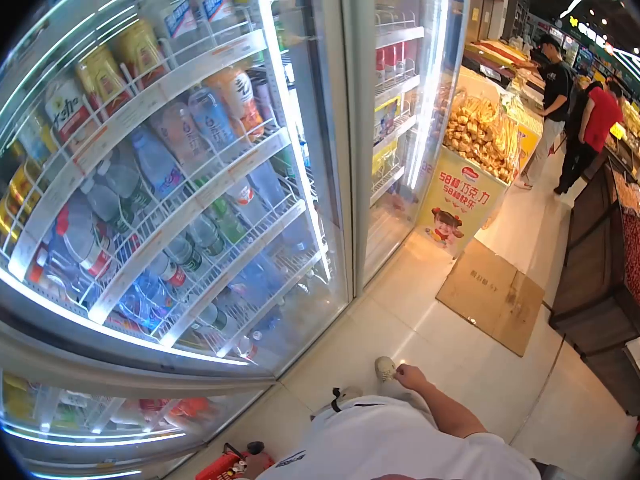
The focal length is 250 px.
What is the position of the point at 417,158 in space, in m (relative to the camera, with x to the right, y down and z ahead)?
(0.498, -0.424, 1.154)

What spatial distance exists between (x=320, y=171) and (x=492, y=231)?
2.048 m

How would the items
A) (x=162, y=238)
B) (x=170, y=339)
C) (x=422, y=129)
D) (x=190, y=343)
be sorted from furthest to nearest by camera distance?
(x=422, y=129) → (x=190, y=343) → (x=170, y=339) → (x=162, y=238)

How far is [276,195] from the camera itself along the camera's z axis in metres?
0.707

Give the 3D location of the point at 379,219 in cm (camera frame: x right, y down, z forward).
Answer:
(35.7, -12.5, 144.7)

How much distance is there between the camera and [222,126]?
1.418 ft

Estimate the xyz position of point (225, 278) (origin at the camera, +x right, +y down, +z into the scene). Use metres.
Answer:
(-0.271, 0.109, 0.663)

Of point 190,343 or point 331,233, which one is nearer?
point 331,233

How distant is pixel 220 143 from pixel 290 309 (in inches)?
35.02

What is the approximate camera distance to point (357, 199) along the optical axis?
643mm

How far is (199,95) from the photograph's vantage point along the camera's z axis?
37.0 cm

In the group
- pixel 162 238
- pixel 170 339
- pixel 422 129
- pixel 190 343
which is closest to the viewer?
pixel 162 238

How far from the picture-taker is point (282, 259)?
3.635ft

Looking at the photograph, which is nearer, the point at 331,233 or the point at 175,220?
the point at 175,220

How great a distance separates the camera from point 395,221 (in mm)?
1549

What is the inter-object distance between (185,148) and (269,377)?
1163 millimetres

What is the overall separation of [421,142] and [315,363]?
1.427 metres

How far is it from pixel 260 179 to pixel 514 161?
3.707 feet

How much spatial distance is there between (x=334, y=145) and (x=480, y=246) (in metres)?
1.573

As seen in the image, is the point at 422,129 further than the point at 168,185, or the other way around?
the point at 422,129

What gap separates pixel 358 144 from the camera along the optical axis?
48.5cm

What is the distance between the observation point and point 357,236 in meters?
0.806

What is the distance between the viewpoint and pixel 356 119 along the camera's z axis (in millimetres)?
431
